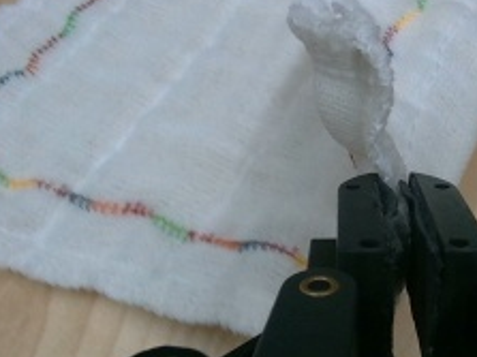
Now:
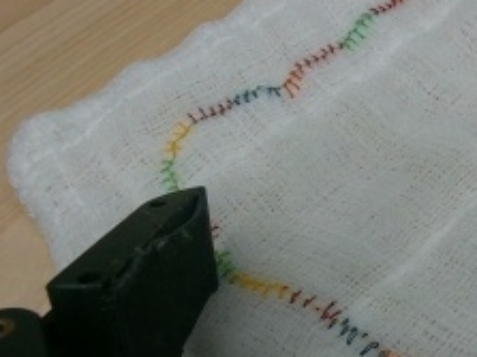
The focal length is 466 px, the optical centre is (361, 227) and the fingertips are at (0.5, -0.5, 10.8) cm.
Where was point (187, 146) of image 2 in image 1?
out of view
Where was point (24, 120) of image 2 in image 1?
out of view
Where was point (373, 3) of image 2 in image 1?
[78, 3]
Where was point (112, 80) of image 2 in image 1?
out of view
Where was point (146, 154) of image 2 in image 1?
out of view
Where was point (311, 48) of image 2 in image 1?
[40, 41]
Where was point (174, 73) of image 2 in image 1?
out of view
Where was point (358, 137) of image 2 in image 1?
[75, 87]
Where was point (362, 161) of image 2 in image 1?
[78, 100]
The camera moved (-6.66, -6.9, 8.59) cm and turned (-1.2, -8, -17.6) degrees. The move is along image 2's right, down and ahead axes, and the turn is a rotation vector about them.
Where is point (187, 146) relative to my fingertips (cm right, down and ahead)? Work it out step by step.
In image 1: out of view, so can't triangulate
Depth by eye ≈ 11.6 cm
Right of the camera = (x - centre x) · depth / focal length = (187 - 361) · 11.6 / 466 = -4.3 cm
Down from the camera = (y - centre y) · depth / focal length = (146 - 227) · 11.6 / 466 = -2.0 cm
From the fingertips = (right, down, depth) - fingertips = (-4.3, -2.0, 11.6) - (0.5, -0.5, 10.8) = (-4.8, -1.5, 0.8) cm
Between the fingers? maybe
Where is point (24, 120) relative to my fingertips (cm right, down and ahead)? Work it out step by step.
In image 1: out of view, so can't triangulate
Depth by eye ≈ 11.9 cm
Right of the camera = (x - centre x) · depth / focal length = (24 - 361) · 11.9 / 466 = -8.6 cm
Down from the camera = (y - centre y) · depth / focal length = (120 - 227) · 11.9 / 466 = -2.7 cm
From the fingertips = (right, down, depth) - fingertips = (-8.6, -2.7, 11.9) - (0.5, -0.5, 10.8) = (-9.1, -2.2, 1.1) cm
Between the fingers? no
